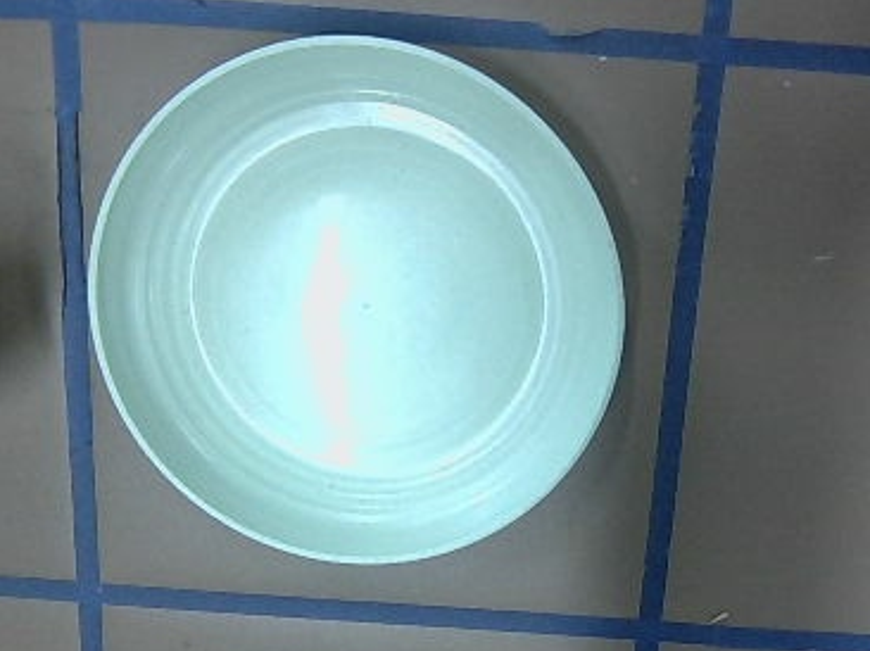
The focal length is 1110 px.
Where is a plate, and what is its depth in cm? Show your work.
Pixel: (357, 298)
Opposite edges: (89, 299), (621, 299)
Size in pixels = 621 − 89 = 532 px
Real size ≈ 19.7 cm
Distance from the camera = focal length × real size ÷ size in pixels = 1110 × 19.7 ÷ 532 = 41.1 cm
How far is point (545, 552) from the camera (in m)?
0.463
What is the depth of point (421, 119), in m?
0.404
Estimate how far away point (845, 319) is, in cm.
43.4
